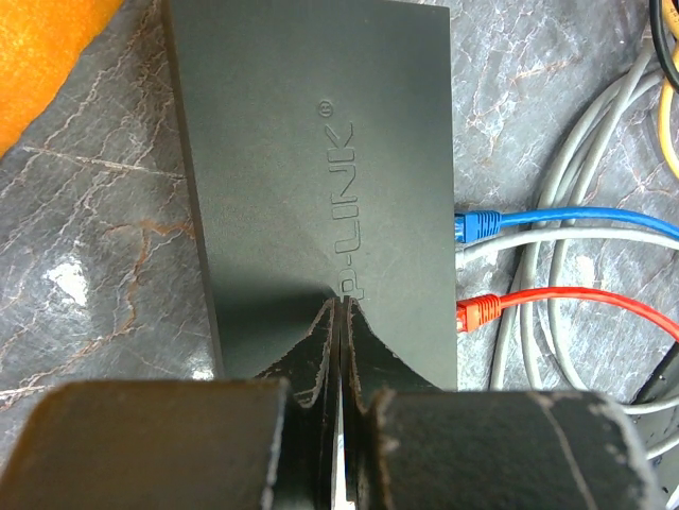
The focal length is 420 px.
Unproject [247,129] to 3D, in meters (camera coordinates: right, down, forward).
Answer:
(-0.030, -0.040, 0.129)

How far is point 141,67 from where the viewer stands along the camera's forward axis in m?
0.14

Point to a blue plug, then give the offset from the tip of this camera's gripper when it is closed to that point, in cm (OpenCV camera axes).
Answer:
[477, 223], offset (6.1, -3.3, 3.8)

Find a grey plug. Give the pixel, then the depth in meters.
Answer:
(467,254), 0.193 meters

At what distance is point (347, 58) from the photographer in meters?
0.14

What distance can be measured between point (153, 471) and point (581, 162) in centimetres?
25.4

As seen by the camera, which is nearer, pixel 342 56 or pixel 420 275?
pixel 342 56

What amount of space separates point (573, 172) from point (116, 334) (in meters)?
0.23

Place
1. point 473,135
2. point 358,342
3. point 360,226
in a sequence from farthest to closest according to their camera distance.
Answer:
point 473,135 > point 360,226 > point 358,342

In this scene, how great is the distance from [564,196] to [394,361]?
0.603 ft

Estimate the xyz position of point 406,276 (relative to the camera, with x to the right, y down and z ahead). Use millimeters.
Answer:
(24, 8, 165)

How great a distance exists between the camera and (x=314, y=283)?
0.15 m

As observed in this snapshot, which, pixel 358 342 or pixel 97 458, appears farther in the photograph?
pixel 358 342

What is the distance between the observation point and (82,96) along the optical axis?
0.426 feet

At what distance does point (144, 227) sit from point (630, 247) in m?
0.29

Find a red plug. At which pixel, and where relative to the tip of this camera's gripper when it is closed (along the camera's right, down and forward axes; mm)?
(477,310), offset (64, 7, 46)

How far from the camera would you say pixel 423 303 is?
170mm

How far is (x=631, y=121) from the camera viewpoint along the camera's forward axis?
0.25 m

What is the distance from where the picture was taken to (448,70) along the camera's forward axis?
0.16 meters

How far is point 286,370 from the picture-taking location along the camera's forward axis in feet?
0.28
